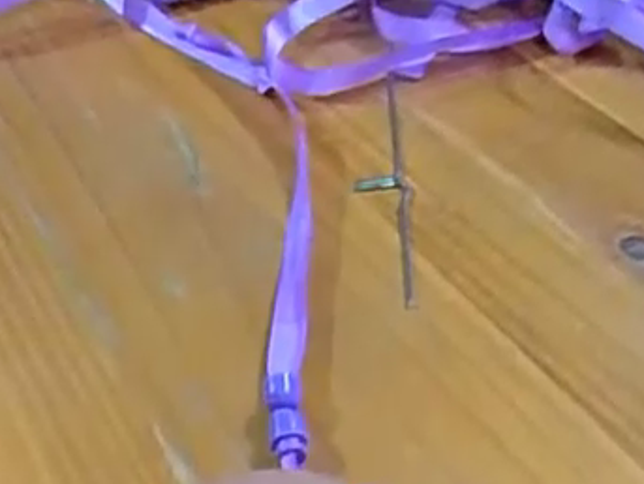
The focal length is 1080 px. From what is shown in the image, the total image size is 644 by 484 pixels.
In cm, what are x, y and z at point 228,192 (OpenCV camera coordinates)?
(-2.7, -1.5, 31.6)

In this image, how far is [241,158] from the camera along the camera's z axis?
328 millimetres

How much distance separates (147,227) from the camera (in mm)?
305

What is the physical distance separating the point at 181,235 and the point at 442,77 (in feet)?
0.354

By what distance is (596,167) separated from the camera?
310mm

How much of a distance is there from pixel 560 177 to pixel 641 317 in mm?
58

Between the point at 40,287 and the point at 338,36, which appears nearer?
the point at 40,287

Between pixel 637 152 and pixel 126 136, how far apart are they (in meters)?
0.157

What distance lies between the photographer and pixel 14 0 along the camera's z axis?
406 millimetres

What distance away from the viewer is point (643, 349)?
256mm

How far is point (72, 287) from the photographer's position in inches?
11.47

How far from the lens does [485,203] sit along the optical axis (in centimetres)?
30.2

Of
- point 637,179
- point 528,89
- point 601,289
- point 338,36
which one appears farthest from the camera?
point 338,36

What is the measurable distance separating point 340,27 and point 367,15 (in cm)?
1.1

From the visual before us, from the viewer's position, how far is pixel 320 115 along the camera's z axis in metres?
0.342

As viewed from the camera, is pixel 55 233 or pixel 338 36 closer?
pixel 55 233

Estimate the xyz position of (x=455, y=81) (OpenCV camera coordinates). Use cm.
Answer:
(4.4, -5.3, 35.0)

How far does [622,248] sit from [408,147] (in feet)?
0.244

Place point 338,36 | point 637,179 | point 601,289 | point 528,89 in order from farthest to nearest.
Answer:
point 338,36 > point 528,89 > point 637,179 > point 601,289

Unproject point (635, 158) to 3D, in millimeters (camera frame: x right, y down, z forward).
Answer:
(93, -25, 312)

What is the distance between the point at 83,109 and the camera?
0.359m

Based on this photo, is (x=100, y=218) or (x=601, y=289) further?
(x=100, y=218)

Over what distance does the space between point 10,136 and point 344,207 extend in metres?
0.119
